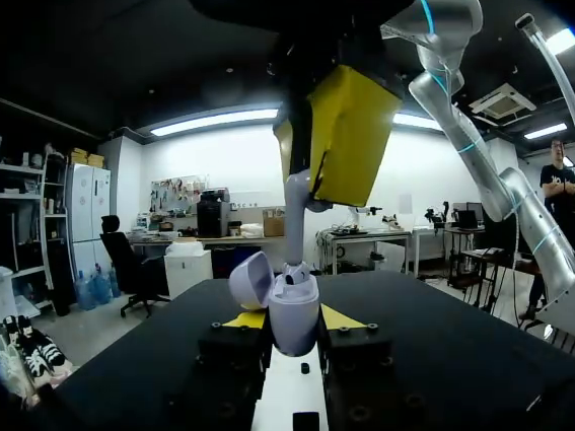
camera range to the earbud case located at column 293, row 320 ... 0.08m
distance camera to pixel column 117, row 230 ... 1.54m
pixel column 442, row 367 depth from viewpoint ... 0.17m
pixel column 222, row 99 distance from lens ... 2.88m
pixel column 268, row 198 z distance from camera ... 3.11m
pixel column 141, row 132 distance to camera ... 2.99m
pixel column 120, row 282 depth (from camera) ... 1.66m
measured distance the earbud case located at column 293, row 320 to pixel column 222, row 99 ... 3.51m
